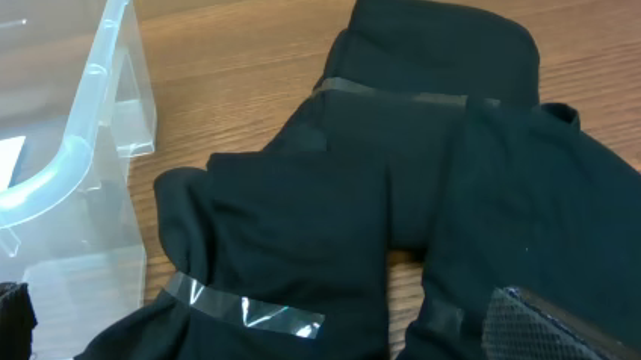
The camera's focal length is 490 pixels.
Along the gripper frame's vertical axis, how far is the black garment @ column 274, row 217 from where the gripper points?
7.8 centimetres down
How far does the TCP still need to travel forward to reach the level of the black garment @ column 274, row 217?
14.6 centimetres
